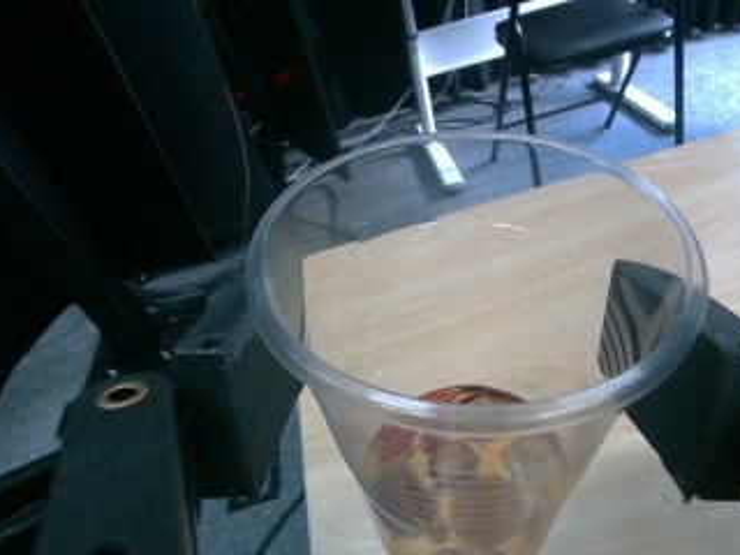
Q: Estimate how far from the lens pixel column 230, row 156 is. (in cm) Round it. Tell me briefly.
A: Measured from the camera, pixel column 230, row 156 is 132 centimeters away.
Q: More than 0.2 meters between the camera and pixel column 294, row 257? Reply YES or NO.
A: NO
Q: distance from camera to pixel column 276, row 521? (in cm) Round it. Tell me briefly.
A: The camera sees pixel column 276, row 521 at a depth of 94 centimeters.
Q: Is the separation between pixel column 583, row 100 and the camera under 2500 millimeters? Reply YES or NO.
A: YES
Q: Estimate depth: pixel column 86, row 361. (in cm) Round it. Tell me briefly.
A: The range from the camera to pixel column 86, row 361 is 142 centimeters.
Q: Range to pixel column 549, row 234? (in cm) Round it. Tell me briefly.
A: The depth of pixel column 549, row 234 is 12 centimeters.
